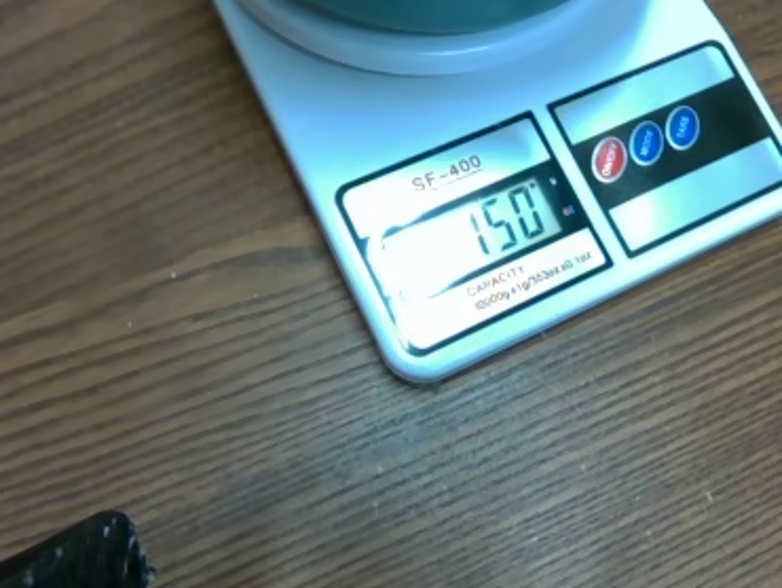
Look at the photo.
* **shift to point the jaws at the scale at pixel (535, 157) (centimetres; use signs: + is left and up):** (-1.8, 2.1)
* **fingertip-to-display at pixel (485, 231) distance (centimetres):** 12.6
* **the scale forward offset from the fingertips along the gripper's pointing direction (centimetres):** 14.2
